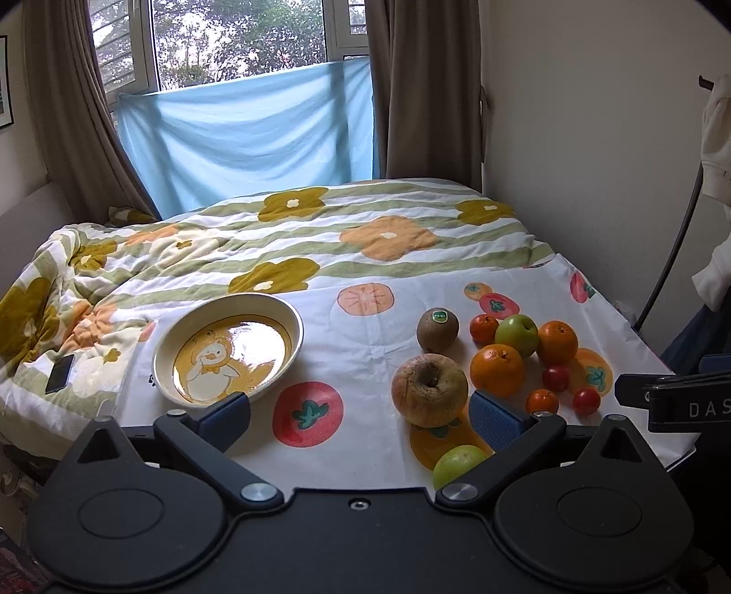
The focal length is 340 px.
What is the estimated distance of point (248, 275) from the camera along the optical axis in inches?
35.99

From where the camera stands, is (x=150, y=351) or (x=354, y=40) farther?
(x=354, y=40)

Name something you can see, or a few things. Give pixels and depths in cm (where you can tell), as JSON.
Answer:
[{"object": "phone", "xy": [60, 373]}, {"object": "quilt", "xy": [293, 238], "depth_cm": 103.5}]

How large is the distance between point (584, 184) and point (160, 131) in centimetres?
181.1

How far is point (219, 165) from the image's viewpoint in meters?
1.46

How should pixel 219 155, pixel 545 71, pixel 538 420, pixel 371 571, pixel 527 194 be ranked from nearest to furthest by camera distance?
pixel 371 571
pixel 538 420
pixel 545 71
pixel 527 194
pixel 219 155

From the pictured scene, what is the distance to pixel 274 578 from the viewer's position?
4.0 centimetres

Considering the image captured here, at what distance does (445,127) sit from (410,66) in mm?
345

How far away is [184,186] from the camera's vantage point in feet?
4.86

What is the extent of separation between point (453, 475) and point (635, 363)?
0.895ft

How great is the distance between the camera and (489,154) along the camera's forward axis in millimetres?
1365

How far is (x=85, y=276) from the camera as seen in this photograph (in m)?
0.89

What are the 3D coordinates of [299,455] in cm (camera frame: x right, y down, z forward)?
(-5.8, 13.2, 30.6)

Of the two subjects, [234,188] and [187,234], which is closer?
[187,234]

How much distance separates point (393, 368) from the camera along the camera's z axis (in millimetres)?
384

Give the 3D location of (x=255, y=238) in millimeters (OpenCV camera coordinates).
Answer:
(-347, -264, 1084)

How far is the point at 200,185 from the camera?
1497 mm

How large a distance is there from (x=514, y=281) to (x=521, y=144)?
96.5 centimetres
